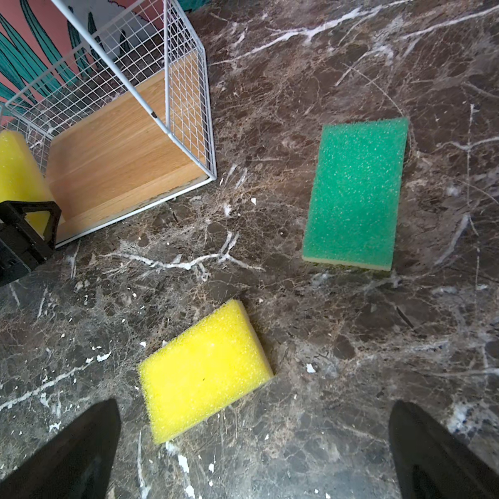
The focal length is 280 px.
**how wide would u say the yellow sponge at (209, 366) is
Round it. Tell me briefly.**
The yellow sponge at (209, 366) has a width of 7 cm.

**Width across the green sponge at (351, 227), please. Round it. Tell me briefly.**
To grasp the green sponge at (351, 227), the gripper must open about 7 cm.

**How long do you think the green sponge at (351, 227) is? Round it. Tell me briefly.**
A ruler laid along the green sponge at (351, 227) would read about 12 cm.

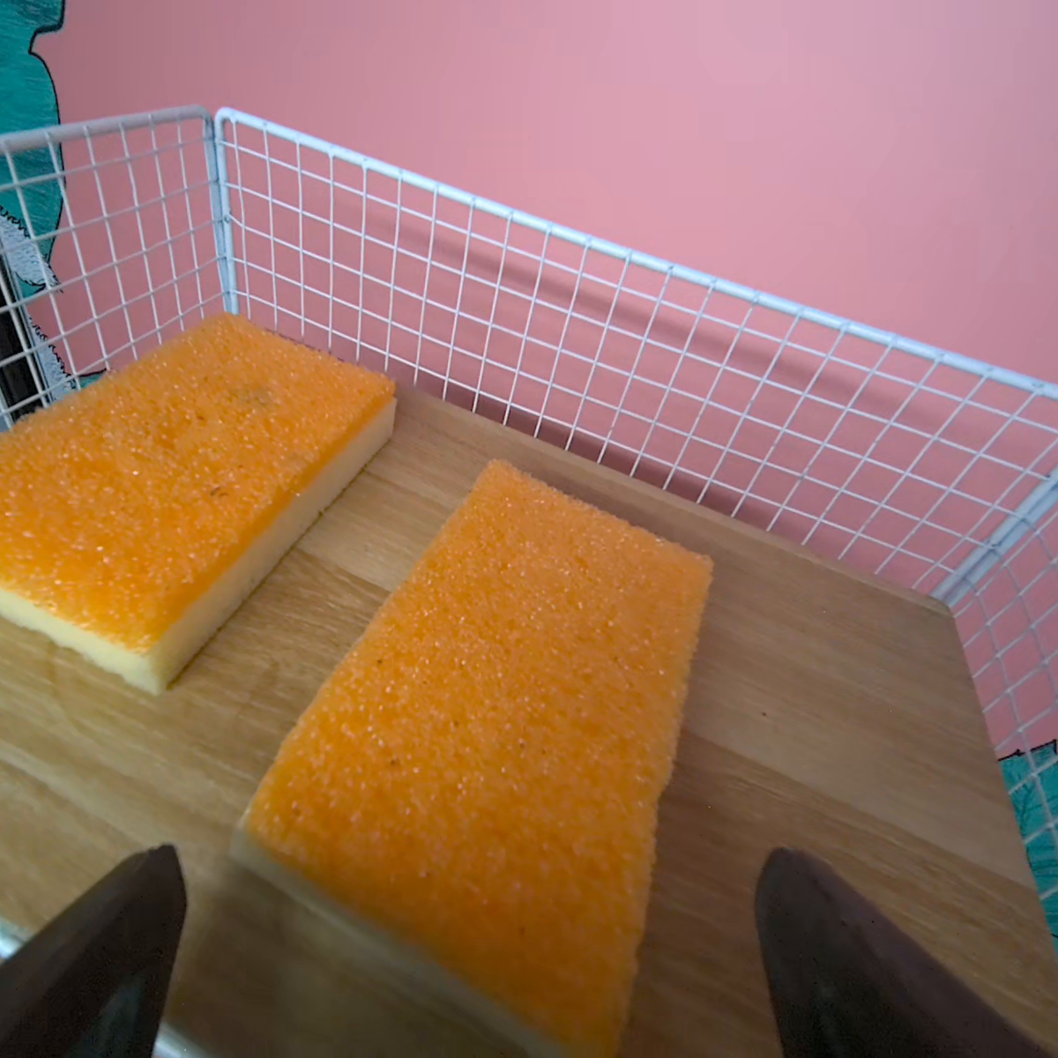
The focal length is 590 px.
**how wide would u say the straddled orange sponge at (115, 519) is
Round it. Tell me briefly.**
The straddled orange sponge at (115, 519) has a width of 7 cm.

